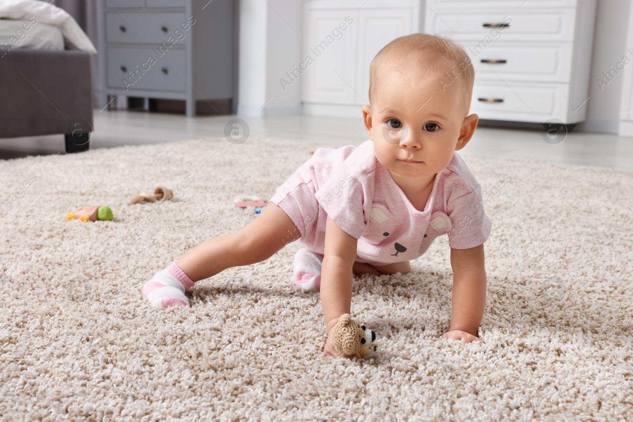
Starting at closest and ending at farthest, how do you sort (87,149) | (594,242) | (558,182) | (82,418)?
(82,418) → (594,242) → (558,182) → (87,149)

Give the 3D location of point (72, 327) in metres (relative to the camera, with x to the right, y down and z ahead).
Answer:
(-0.28, 0.13, 0.65)

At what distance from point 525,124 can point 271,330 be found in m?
2.99

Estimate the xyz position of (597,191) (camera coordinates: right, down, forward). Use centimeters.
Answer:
(76, -5, 151)

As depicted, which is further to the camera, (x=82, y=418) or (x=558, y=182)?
(x=558, y=182)

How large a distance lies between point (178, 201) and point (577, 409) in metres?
1.00

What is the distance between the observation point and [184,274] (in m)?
0.77

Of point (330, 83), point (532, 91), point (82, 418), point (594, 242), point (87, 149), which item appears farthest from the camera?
point (330, 83)

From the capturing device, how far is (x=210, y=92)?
360 centimetres

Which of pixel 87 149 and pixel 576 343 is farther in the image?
pixel 87 149

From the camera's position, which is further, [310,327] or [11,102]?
[11,102]

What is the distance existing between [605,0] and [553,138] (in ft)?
2.82

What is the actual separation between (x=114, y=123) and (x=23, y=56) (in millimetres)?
1191

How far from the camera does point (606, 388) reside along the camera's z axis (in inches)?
21.2

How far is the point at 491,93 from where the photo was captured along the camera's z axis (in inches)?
122

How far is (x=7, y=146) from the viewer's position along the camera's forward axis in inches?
86.7

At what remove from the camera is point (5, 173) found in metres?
1.55

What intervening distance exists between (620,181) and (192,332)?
144 centimetres

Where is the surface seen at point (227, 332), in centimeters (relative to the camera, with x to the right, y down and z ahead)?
(-10, 14, 64)

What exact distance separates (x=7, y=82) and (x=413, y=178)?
1.66 metres

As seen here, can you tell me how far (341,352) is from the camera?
0.59 m

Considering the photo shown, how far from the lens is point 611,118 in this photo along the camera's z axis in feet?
10.1

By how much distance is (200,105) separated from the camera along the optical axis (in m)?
3.96
